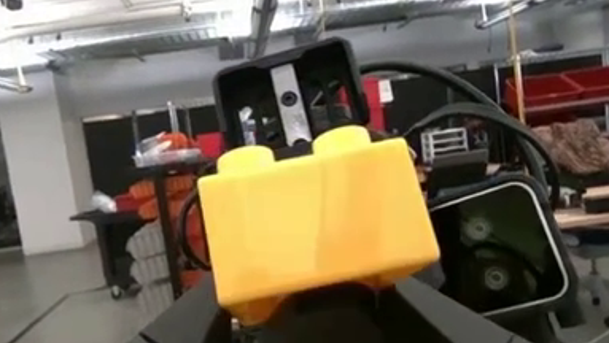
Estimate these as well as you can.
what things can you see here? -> a yellow toy brick, black gripper parts, some cables, red bins on shelves, a cart and a white pillar.
Going by depth from the camera, is point (307, 13) the nearer one relative to the block at (315, 215)? True or false? -> False.
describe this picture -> a yellow studded toy brick is held up close to the camera in a cluttered workshop with shelves and exposed pipes on the ceiling.
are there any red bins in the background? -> yes, on the right
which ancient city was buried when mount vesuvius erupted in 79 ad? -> pompeii, along with herculaneum
